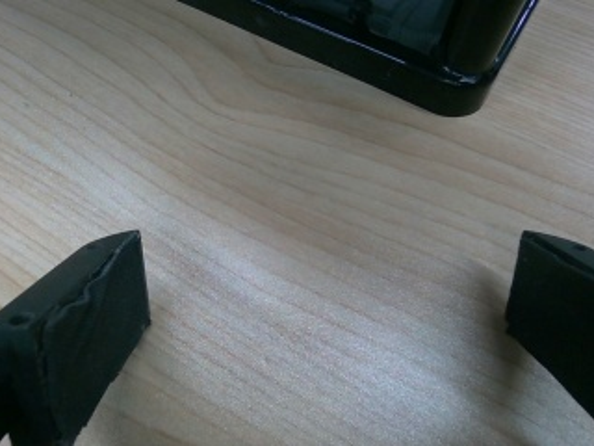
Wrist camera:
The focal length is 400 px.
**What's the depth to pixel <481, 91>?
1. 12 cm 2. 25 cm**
1. 12 cm

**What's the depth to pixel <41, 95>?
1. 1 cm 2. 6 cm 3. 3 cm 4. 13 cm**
4. 13 cm

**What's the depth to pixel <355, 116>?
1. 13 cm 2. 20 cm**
1. 13 cm

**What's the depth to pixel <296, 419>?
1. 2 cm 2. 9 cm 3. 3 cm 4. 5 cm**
2. 9 cm

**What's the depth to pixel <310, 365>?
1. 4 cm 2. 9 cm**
2. 9 cm

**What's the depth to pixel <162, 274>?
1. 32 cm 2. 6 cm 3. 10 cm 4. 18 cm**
3. 10 cm

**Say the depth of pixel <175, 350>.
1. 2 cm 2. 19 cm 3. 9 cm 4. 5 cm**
3. 9 cm

